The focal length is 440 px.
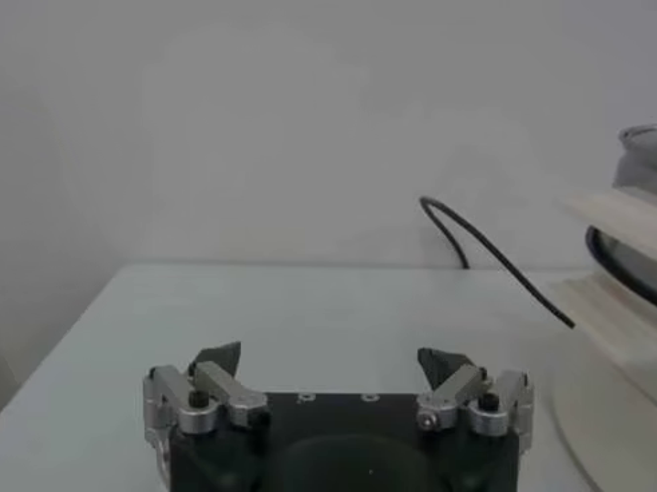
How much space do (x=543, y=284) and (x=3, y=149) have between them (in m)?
0.696

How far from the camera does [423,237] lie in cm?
59.4

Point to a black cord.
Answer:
(495, 254)

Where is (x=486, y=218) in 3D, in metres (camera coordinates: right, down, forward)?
(0.206, -0.036, 0.587)

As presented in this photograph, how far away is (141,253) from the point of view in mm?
562

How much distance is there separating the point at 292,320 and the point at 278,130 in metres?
0.221

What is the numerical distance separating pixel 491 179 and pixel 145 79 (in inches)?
16.90

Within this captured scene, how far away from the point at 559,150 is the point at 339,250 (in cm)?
29.6

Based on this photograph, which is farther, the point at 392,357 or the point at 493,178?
the point at 493,178

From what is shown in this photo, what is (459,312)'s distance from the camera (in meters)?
0.519

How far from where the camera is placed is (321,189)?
0.553m

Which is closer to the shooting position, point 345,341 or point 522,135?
point 345,341

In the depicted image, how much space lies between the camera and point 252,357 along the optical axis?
16.46 inches

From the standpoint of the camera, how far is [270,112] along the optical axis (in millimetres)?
509

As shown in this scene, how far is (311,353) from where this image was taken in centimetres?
42.9

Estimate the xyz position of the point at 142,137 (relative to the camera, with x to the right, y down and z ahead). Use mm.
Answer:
(-219, -128, 506)

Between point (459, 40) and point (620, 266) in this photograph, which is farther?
point (459, 40)

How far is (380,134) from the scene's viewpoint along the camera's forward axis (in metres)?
0.530
